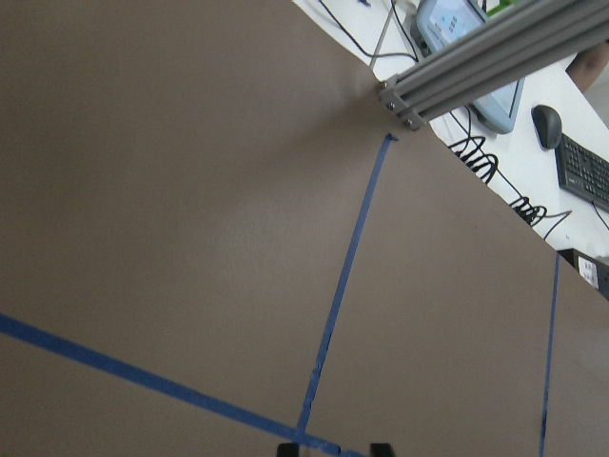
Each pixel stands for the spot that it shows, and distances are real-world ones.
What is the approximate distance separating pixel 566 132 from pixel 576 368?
2.077 feet

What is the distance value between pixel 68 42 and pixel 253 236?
0.666 feet

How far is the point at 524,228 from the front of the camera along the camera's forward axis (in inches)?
26.81

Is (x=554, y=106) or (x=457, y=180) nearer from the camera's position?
(x=457, y=180)

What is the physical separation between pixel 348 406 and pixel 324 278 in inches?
4.76

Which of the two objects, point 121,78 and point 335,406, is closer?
point 121,78

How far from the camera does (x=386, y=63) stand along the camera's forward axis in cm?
71.6

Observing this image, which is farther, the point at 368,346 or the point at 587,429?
the point at 587,429

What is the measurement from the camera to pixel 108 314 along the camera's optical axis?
304 millimetres

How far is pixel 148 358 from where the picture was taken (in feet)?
1.03

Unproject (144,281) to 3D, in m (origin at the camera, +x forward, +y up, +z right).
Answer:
(0.323, -0.037, -0.117)

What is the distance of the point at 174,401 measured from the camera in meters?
0.32

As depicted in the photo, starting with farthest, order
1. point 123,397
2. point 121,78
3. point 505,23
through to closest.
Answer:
point 505,23 > point 121,78 > point 123,397

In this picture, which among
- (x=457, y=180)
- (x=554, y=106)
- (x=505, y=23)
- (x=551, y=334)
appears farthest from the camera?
(x=554, y=106)

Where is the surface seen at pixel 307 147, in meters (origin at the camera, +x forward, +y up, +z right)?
(0.445, 0.084, 0.003)

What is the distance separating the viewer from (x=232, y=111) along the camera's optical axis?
399 millimetres

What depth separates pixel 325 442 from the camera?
392mm

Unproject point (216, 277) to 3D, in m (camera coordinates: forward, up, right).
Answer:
(0.359, -0.038, -0.072)

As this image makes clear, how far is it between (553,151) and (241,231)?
0.89 meters

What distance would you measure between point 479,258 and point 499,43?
283mm

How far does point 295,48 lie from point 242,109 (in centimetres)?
10.7

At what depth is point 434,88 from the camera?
0.47 metres

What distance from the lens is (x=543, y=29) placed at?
1.249 feet
